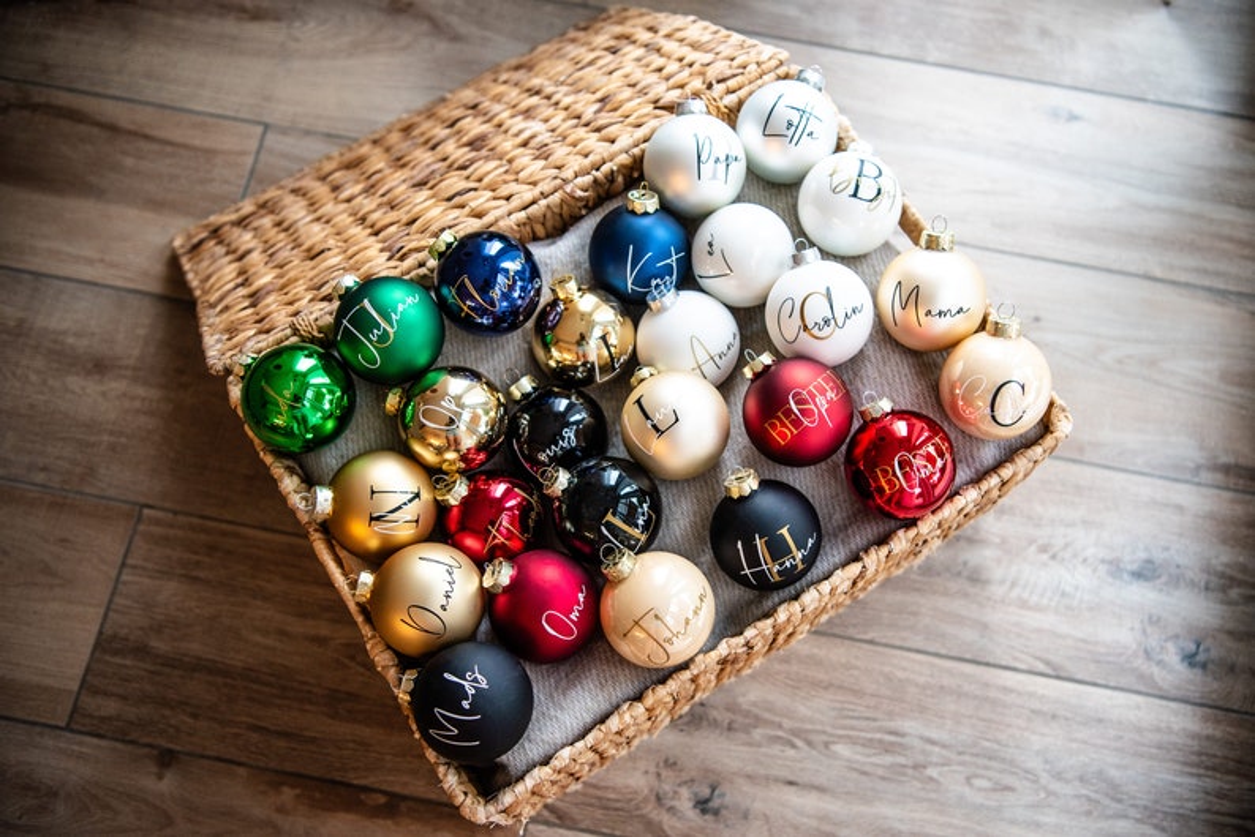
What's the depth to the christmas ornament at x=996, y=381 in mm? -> 710 mm
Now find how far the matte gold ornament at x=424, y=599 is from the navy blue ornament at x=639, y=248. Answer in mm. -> 234 mm
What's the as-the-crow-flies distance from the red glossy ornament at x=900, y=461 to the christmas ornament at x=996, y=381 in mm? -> 71 mm
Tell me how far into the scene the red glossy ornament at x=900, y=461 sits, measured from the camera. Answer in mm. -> 704 mm
